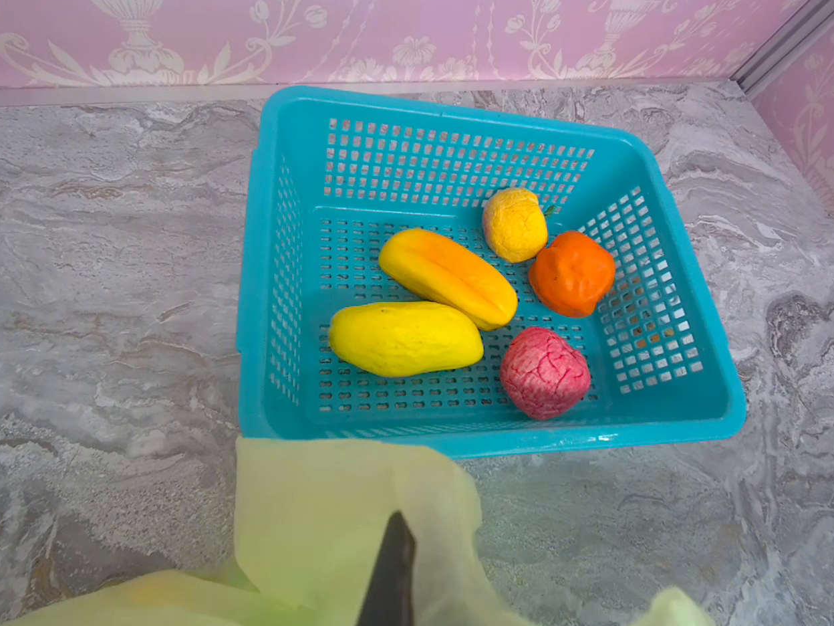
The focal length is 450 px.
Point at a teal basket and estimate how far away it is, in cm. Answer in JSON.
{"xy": [364, 168], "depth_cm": 40.7}
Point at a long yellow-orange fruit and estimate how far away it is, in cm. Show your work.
Position in the image: (427, 262)
Opposite edges: (387, 242), (515, 311)
Apparent size = √((515 − 387)² + (311 − 242)²) = 145 px
Actual size ≈ 12.4 cm
Distance = focal length × actual size / apparent size = 450 × 12.4 / 145 = 38.5 cm
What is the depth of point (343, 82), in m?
0.53
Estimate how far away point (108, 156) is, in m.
0.40
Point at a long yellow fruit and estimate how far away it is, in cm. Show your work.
Position in the image: (400, 340)
Opposite edges: (329, 341), (480, 338)
Apparent size = √((480 − 329)² + (341 − 338)²) = 151 px
Actual size ≈ 12.1 cm
Distance = focal length × actual size / apparent size = 450 × 12.1 / 151 = 36.1 cm
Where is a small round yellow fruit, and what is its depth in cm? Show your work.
Position in the image: (516, 231)
Opposite edges: (484, 231), (545, 218)
Apparent size = √((545 − 484)² + (231 − 218)²) = 62 px
Actual size ≈ 5.6 cm
Distance = focal length × actual size / apparent size = 450 × 5.6 / 62 = 40.6 cm
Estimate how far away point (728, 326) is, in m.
0.50
